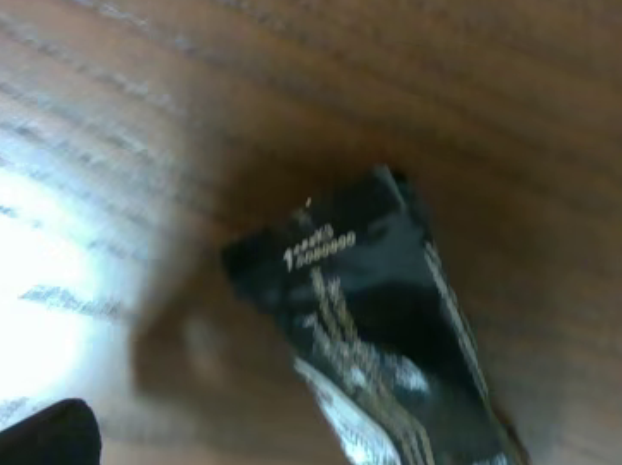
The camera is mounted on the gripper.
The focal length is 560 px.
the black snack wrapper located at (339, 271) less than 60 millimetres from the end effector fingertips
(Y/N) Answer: Y
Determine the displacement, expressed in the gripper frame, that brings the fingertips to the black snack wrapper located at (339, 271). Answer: left 3 millimetres, then up 29 millimetres, then forward 6 millimetres
